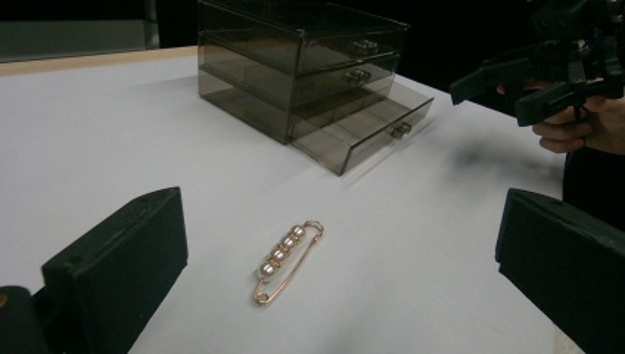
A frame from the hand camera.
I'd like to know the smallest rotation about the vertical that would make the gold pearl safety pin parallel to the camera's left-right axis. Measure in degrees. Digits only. 62
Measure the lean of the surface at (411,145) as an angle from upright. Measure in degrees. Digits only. 90
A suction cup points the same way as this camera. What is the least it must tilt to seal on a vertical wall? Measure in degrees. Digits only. 36
